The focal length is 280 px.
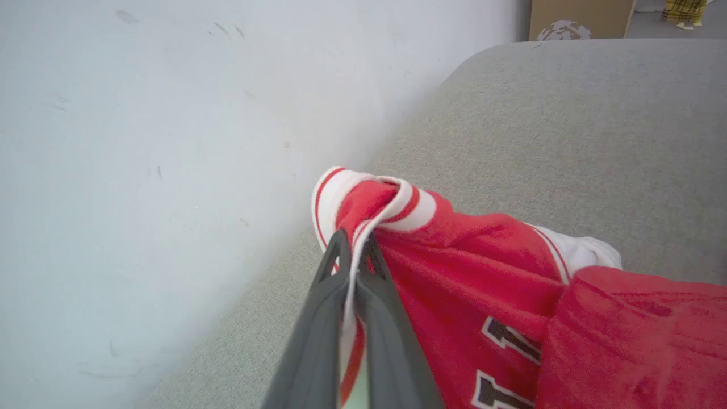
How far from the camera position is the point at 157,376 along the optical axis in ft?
1.329

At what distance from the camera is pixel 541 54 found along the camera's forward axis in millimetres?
479

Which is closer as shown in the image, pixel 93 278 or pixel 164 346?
pixel 93 278

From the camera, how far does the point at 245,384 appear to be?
227 mm

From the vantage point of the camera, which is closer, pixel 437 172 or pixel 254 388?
pixel 254 388

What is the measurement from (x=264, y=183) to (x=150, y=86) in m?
0.176

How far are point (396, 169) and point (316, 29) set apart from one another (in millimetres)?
215

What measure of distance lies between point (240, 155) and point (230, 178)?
0.111ft

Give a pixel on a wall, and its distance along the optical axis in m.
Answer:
(142, 171), 0.300 m

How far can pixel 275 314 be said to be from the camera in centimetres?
26.9

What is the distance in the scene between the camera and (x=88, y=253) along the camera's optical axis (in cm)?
29.3

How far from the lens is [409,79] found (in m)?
0.520

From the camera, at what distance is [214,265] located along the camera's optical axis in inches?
15.80

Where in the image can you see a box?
(579, 17)

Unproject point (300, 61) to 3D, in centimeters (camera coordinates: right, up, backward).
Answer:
(-8.0, 18.4, -37.0)

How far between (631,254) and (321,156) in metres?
0.385

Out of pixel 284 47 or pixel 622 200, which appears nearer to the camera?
pixel 622 200

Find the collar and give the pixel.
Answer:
(398, 199)

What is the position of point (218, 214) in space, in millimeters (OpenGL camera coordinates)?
(-192, -20, -377)

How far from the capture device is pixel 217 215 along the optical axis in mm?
375
